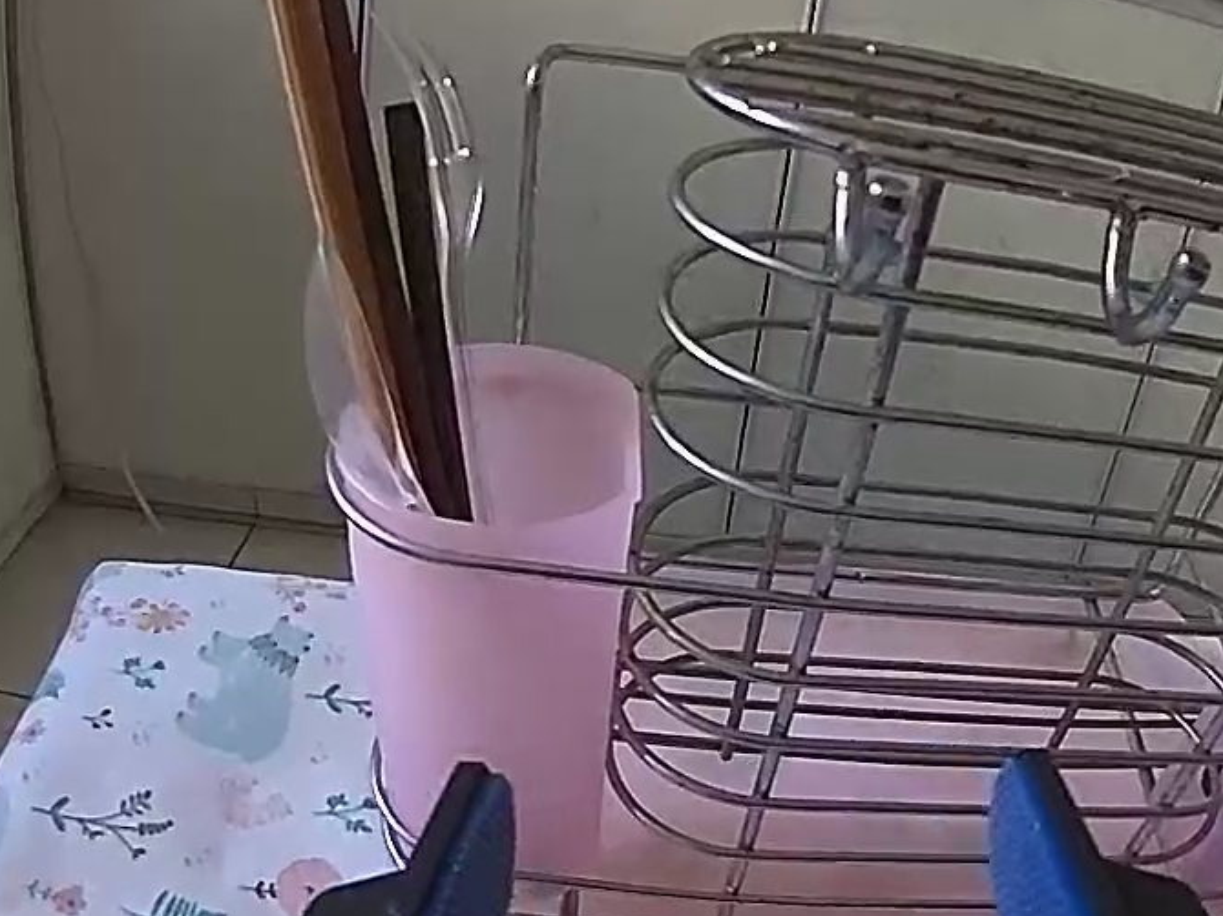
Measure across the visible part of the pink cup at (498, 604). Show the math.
True span ≈ 5.1 cm
Edges: (355, 588), (620, 618)
Apparent span = sqrt((620 - 355)^2 + (618 - 588)^2) = 267 px
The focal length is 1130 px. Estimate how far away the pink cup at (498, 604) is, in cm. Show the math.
Distance from the camera = focal length * true span / apparent span = 1130 * 5.1 / 267 = 21.6 cm
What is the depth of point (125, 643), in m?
0.347
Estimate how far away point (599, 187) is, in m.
0.986
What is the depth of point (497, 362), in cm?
22.7
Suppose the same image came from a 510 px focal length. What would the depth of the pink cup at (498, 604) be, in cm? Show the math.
Distance from the camera = focal length * true span / apparent span = 510 * 5.1 / 267 = 9.7 cm
